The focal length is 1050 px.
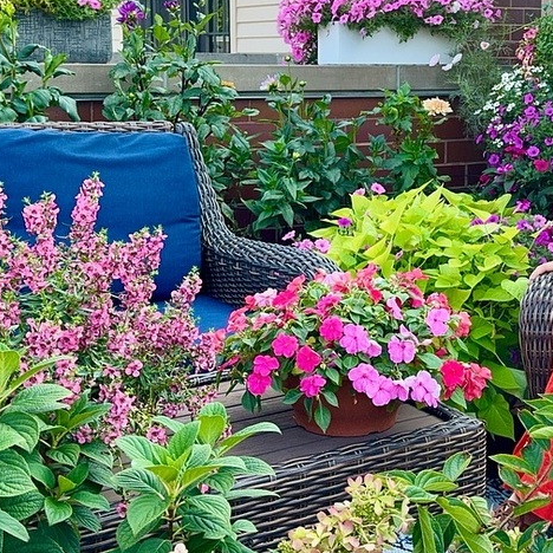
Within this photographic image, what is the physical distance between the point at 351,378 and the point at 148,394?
0.39 meters

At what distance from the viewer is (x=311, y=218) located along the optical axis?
14.3 feet

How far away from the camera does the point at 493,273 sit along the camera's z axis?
303cm

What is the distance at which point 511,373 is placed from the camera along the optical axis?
301 cm

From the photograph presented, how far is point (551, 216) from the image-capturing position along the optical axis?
440cm

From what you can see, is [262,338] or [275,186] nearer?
[262,338]

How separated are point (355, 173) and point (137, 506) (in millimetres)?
3198

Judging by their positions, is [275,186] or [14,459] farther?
[275,186]

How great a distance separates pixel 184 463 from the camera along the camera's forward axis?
1347 millimetres

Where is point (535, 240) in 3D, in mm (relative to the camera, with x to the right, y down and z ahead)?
(851, -115, 3388)

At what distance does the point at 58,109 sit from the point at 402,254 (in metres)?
1.63

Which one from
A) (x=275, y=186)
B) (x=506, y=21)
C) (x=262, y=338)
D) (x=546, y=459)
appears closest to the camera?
(x=546, y=459)

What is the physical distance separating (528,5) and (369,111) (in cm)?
257

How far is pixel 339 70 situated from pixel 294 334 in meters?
3.04

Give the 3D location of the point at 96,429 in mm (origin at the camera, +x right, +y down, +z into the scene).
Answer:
(-243, 206, 1496)

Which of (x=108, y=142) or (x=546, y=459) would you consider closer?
(x=546, y=459)

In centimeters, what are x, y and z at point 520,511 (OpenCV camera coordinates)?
(36, 35, 157)

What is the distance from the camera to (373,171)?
4587mm

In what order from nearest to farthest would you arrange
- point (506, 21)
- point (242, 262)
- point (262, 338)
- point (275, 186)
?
point (262, 338) → point (242, 262) → point (275, 186) → point (506, 21)

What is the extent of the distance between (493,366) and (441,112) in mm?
1834

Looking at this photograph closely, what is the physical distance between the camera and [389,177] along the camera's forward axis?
15.1 feet

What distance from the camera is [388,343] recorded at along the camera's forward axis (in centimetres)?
202

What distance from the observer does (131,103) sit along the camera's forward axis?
4046mm
